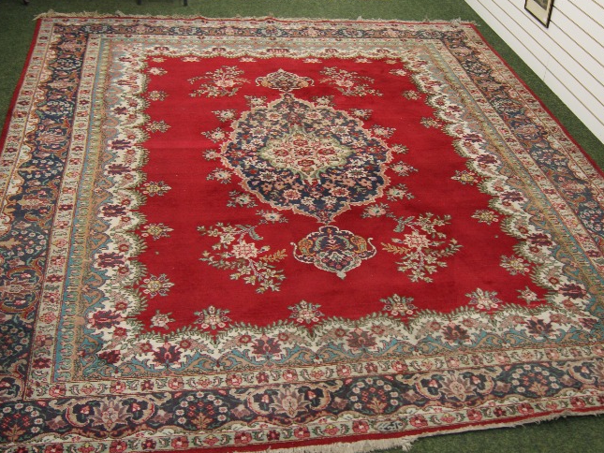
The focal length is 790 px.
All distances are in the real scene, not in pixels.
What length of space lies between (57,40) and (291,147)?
2147 mm

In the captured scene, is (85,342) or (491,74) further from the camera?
(491,74)

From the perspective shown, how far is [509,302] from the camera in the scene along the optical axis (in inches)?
135

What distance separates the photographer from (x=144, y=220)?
3.87 meters

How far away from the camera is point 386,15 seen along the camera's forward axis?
645 cm

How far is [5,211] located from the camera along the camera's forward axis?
3.87m

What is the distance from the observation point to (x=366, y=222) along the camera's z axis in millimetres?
3923

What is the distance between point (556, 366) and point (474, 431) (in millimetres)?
513

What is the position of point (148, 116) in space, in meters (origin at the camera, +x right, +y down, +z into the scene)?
(-0.92, -0.66, 4.78)

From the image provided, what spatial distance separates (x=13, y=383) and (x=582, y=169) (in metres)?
3.21

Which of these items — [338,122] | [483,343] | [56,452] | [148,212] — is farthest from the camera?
[338,122]

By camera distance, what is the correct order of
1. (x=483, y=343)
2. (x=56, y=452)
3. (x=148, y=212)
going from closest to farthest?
(x=56, y=452) → (x=483, y=343) → (x=148, y=212)

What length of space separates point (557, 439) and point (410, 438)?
1.80 feet

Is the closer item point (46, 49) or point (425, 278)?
point (425, 278)

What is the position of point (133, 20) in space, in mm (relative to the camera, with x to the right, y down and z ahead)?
(-1266, -1555, 6022)

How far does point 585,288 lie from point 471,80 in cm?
233

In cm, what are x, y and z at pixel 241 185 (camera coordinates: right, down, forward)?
(-32, -22, 418)

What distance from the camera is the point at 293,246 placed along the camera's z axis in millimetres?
3731

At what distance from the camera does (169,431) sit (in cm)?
278

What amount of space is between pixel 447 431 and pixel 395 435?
7.6 inches

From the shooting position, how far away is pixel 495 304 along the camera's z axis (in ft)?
11.2

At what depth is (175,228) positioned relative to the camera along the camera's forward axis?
382cm

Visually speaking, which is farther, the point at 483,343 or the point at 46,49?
the point at 46,49
